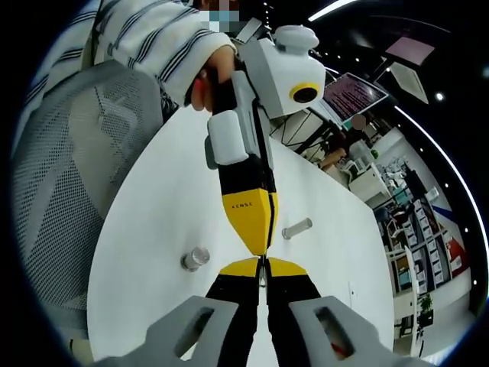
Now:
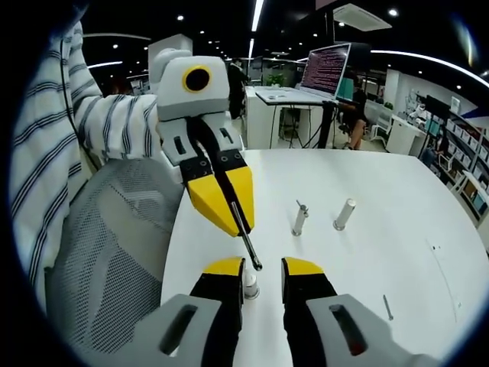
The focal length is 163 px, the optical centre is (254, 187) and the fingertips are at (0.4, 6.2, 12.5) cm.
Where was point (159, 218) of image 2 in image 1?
[124, 143]
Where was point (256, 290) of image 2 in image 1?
[198, 264]
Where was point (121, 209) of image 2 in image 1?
[92, 114]
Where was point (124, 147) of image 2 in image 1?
[139, 53]
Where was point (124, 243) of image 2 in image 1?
[80, 160]
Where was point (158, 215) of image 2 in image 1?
[125, 139]
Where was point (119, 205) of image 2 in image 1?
[92, 112]
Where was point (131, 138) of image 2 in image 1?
[154, 47]
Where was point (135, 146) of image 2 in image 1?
[152, 59]
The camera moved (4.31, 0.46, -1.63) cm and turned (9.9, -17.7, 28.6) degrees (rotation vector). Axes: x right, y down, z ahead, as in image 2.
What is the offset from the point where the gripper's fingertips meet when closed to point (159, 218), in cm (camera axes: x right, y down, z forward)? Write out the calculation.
Match in image 1: (124, 143)
Lens distortion: too large to triangulate
Depth: about 28.7 cm
Right of the camera: about -19.5 cm
Down from the camera: about 6.4 cm
From the fingertips = (right, down, depth) - fingertips = (-19.5, 6.4, 28.7) - (0.4, 6.2, 12.5) = (-19.9, 0.2, 16.2) cm
Between the fingers? no
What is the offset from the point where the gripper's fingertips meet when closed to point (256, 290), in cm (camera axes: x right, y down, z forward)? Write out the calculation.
Match in image 1: (198, 264)
Lens distortion: significant, but it mostly cancels in the depth
Corrected for the turn = (198, 264) rotated by (-9.9, 17.7, -28.6) degrees = (299, 306)
Parallax in x = 299 - 256 = 43 px
Pixels from centre = 299 - 254 = 45 px
Depth = (focal length * move right - pixels from centre * move ahead) / parallax = (163 * 4.31 - 45 * (-1.63)) / 43 = (702.53 - (-73.35)) / 43 = 775.88 / 43 = 18.0 cm
Right of the camera: about 0.2 cm
Down from the camera: about 13.3 cm
From the fingertips = (right, down, depth) - fingertips = (0.2, 13.3, 18.0) - (0.4, 6.2, 12.5) = (-0.2, 7.1, 5.5) cm
Between the fingers? no
